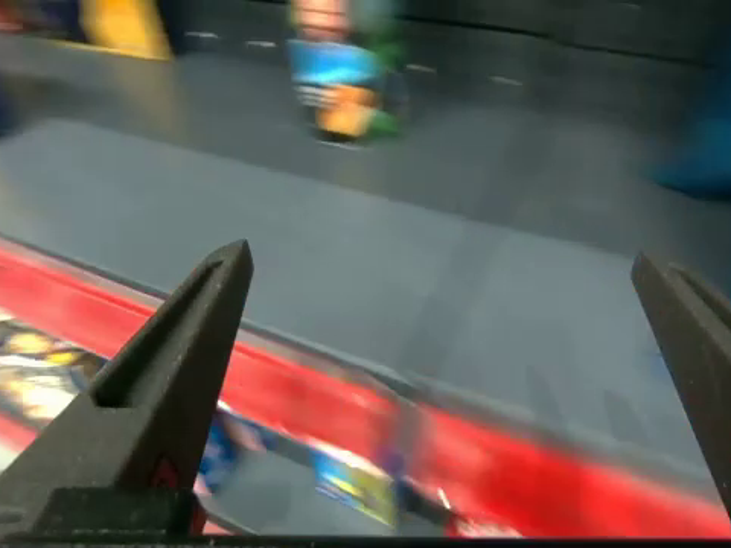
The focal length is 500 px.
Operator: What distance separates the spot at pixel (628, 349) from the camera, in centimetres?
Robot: Looks like 24.0 cm.
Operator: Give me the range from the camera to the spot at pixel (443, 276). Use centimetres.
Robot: Looks like 28.5 cm.
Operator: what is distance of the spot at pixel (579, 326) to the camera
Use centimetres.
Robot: Approximately 25.3 cm.
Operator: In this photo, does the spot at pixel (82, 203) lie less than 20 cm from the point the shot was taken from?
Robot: no
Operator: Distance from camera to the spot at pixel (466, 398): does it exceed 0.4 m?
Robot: no
